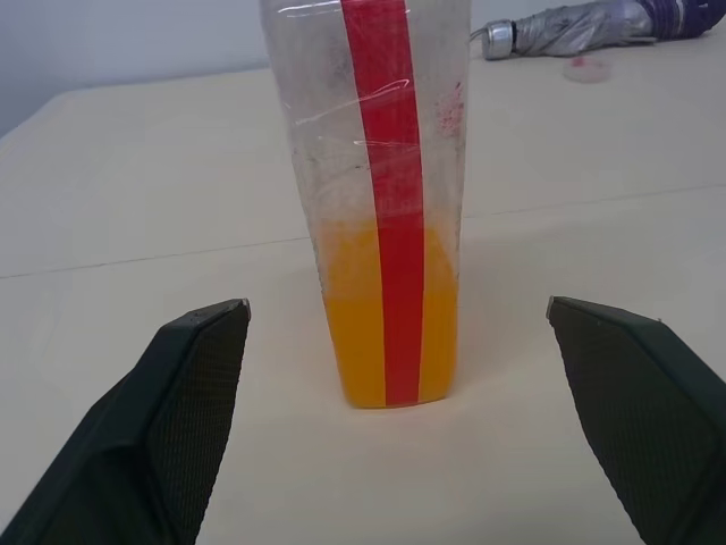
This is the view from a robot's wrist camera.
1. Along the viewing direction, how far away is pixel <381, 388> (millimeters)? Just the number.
154
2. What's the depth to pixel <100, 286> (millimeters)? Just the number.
238
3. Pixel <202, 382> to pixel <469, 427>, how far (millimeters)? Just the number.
108
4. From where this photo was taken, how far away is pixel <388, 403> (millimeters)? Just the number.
160
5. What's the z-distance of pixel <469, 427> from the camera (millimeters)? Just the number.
154
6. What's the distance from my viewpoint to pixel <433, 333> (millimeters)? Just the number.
142
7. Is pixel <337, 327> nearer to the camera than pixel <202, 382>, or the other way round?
pixel <202, 382>
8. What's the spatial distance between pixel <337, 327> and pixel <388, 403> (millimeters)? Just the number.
39
